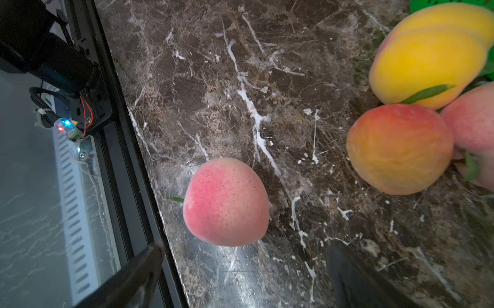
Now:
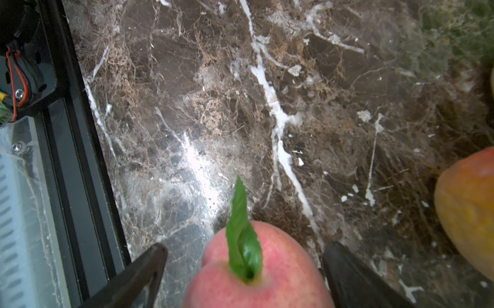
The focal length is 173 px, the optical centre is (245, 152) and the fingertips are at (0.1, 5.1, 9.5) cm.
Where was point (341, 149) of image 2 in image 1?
[295, 133]
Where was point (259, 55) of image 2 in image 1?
[242, 82]
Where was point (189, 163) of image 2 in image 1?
[200, 153]
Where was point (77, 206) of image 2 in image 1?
[123, 190]
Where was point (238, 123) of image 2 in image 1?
[231, 124]
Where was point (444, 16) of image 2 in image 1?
[348, 51]
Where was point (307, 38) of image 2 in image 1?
[270, 70]
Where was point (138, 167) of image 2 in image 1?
[166, 159]
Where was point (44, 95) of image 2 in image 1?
[103, 120]
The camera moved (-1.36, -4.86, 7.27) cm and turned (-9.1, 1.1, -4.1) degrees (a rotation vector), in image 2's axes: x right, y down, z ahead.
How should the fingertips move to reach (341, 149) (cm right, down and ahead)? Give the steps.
Match in image 1: (295, 133)
Lens distortion: small
Without the rotation = (295, 133) rotated by (9.1, -1.1, 4.1) degrees = (295, 108)
Disparity in x = 295 - 341 = -46 px
Pixels from centre = 295 - 245 = 50 px
Depth = (focal length * move right - pixels from centre * move ahead) / disparity = (173 * (-1.36) - 50 * 7.27) / (-46) = (-235.28 - 363.5) / (-46) = -598.78 / (-46) = 13.0 cm
Right of the camera = (x - centre x) * depth / focal length = (341 - 245) * 13.0 / 173 = 7.2 cm
Down from the camera = (y - centre y) * depth / focal length = (149 - 152) * 13.0 / 173 = -0.2 cm
From the fingertips = (right, down, depth) - fingertips = (7.2, -0.2, 13.0) - (0.1, 5.1, 9.5) = (7.1, -5.3, 3.5) cm
Between the fingers? no
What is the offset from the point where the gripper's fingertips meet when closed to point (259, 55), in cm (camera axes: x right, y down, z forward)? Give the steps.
Match in image 1: (242, 82)
Lens distortion: small, but non-square pixels can throw off triangulation
Estimated depth ≈ 15.2 cm
Right of the camera ≈ 1.2 cm
Down from the camera ≈ -8.0 cm
From the fingertips = (right, down, depth) - fingertips = (1.2, -8.0, 15.2) - (0.1, 5.1, 9.5) = (1.1, -13.1, 5.7) cm
Between the fingers? no
